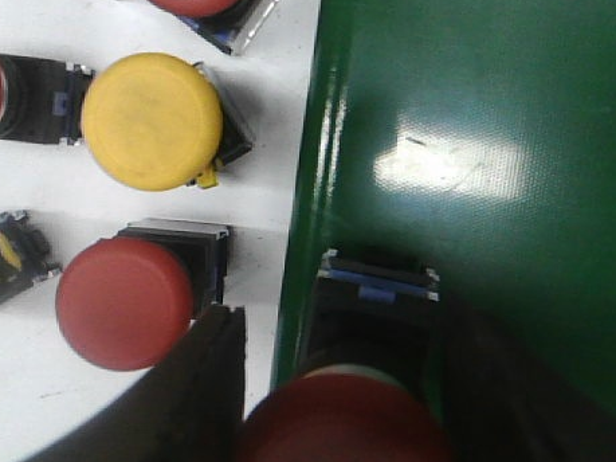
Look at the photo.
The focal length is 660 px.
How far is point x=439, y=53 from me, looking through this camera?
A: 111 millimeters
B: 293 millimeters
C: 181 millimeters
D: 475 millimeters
C
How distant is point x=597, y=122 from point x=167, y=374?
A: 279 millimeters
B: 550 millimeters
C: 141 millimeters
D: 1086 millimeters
C
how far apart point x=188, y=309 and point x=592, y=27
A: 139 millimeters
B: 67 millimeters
A
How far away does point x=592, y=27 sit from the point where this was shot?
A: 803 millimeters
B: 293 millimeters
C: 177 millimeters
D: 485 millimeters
C
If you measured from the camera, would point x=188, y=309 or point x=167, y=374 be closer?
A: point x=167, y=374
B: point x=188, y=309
A
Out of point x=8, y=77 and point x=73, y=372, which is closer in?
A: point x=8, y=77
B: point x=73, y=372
A
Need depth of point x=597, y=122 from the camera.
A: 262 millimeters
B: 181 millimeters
B
